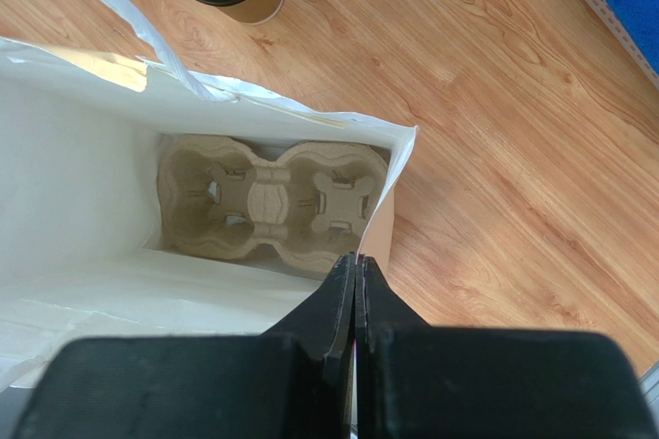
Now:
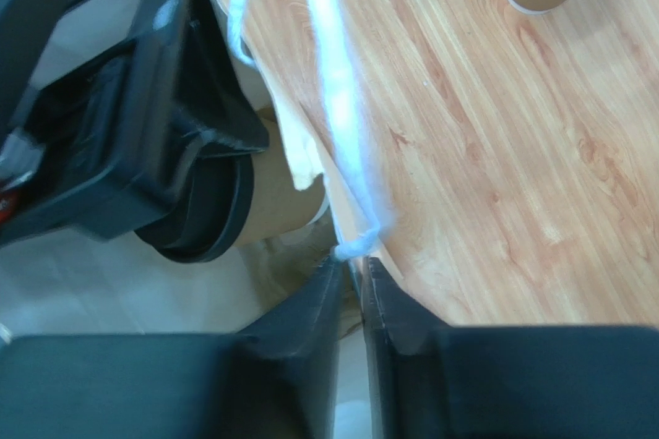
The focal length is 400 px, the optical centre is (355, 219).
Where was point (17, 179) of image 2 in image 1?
moved
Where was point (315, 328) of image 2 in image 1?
on the gripper
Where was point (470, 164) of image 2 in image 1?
[339, 39]
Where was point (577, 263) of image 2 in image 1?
[477, 94]
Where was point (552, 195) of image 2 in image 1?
[428, 38]
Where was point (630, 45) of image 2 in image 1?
out of view
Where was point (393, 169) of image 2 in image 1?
[270, 73]
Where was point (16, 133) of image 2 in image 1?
moved
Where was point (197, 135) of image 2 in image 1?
moved
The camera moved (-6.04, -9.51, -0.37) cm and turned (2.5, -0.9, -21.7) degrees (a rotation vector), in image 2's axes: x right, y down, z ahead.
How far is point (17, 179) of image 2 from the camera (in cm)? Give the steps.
Match in image 1: it moved, so can't triangulate
Estimated depth ≈ 8.1 cm
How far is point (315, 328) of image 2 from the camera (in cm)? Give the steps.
Match in image 1: it moves with the camera, so can't triangulate
Estimated depth ≈ 8.2 cm
